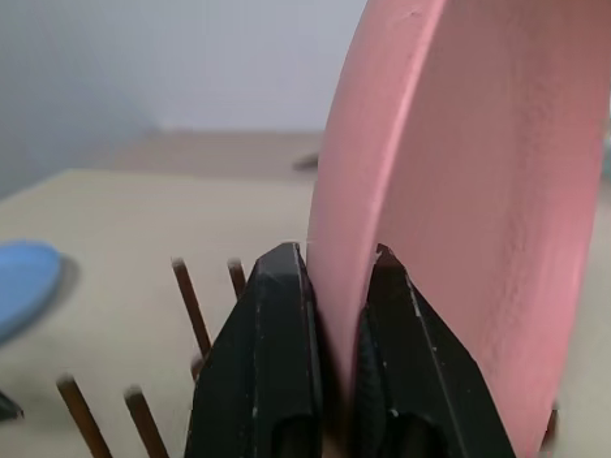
If I'm looking through this camera, how far away is the spot at (x=378, y=108)? -> 0.067 metres
Tell me how far into the scene the spot at (x=559, y=315) sits, measured from the camera. -> 0.207 metres
quick q: the spot at (x=538, y=212) farther from cam than the spot at (x=304, y=335)? -> yes
